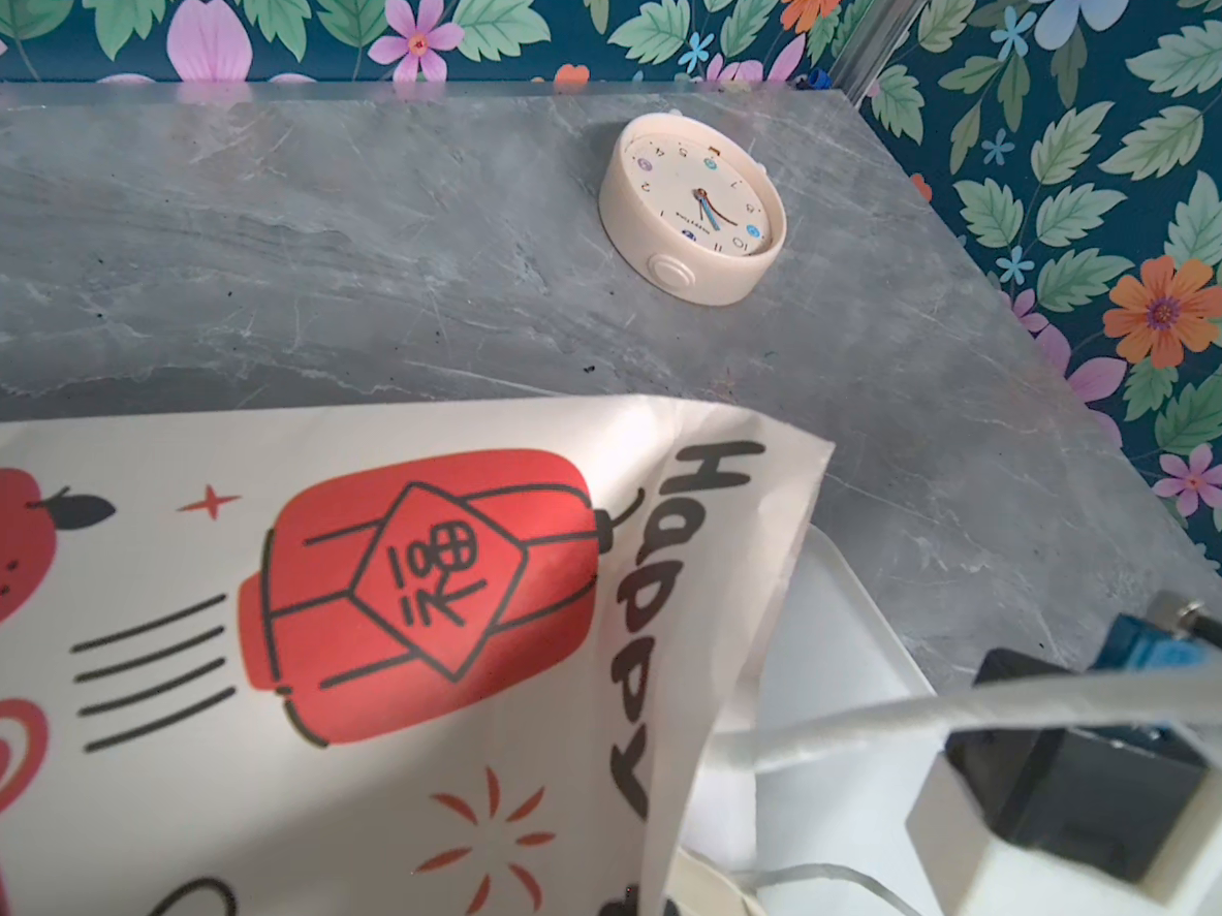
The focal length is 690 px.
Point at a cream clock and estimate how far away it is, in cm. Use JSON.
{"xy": [694, 217], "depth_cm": 44.8}
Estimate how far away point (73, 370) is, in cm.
28.1
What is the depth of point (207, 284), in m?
0.322
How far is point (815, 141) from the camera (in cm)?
62.4
